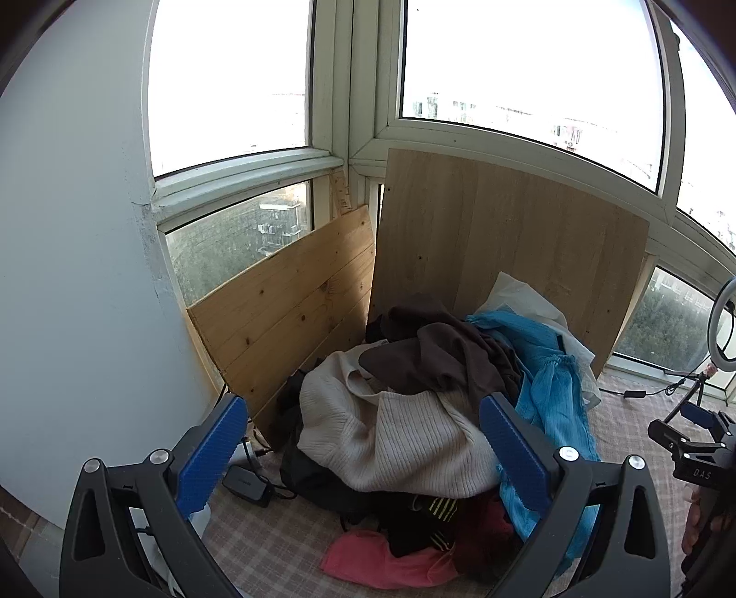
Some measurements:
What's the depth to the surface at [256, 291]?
33.6 cm
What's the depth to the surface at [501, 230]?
42.5 cm
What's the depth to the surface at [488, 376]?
28.8 cm
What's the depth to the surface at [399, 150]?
43.9 cm
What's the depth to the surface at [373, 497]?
26.1 cm
